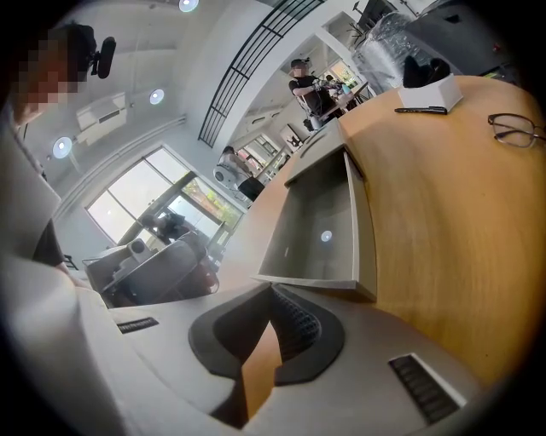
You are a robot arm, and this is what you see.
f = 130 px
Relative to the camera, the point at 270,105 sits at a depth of 5.11 meters.
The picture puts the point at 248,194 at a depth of 2.49 meters.
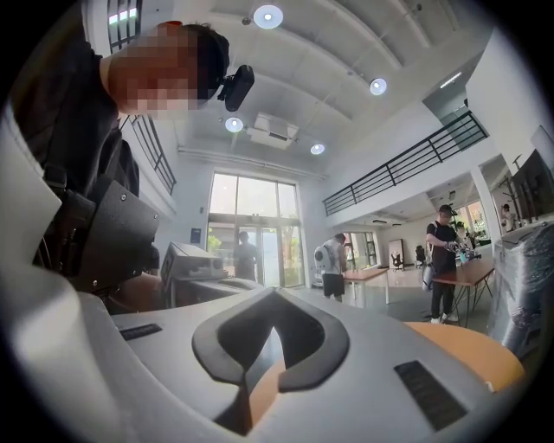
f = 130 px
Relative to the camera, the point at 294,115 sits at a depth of 4.39 meters.
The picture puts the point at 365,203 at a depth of 4.39 meters.
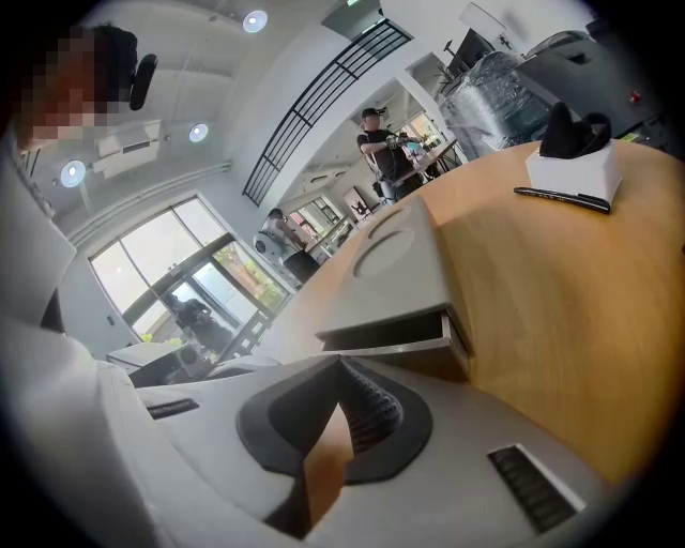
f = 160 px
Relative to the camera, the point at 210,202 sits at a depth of 4.21 meters.
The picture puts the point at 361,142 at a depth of 1.63 meters.
